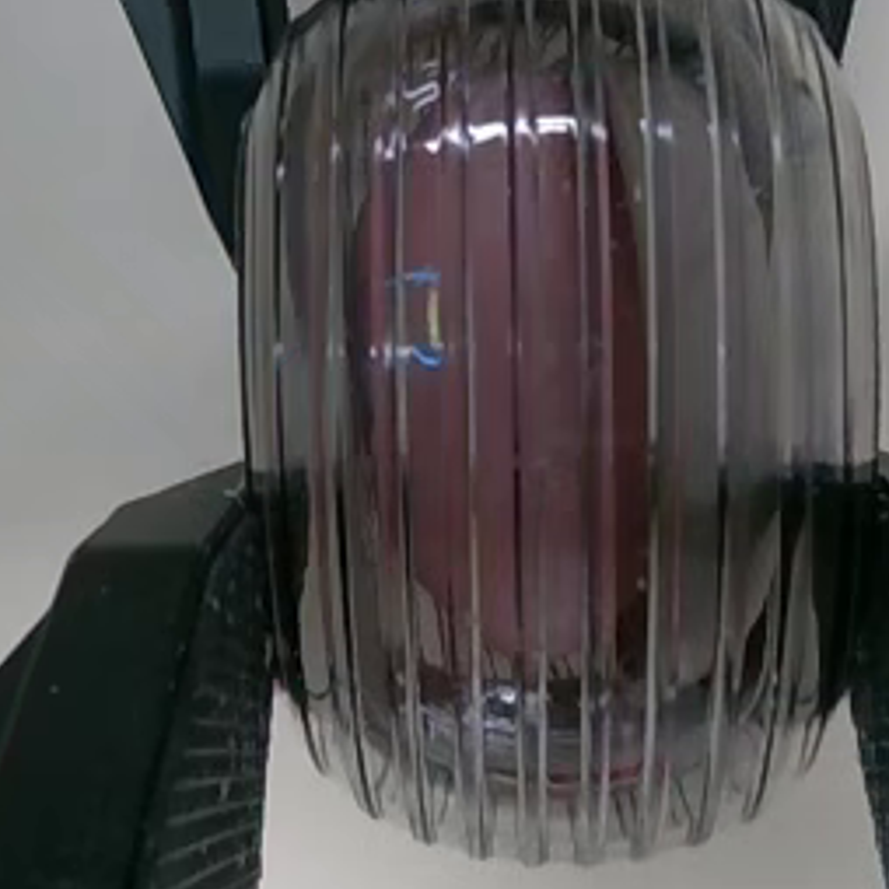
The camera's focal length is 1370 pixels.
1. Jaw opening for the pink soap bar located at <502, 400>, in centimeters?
1.7 centimeters.
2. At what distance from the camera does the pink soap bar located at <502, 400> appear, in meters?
0.081 meters.
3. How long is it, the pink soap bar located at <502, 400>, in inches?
1.4 inches.
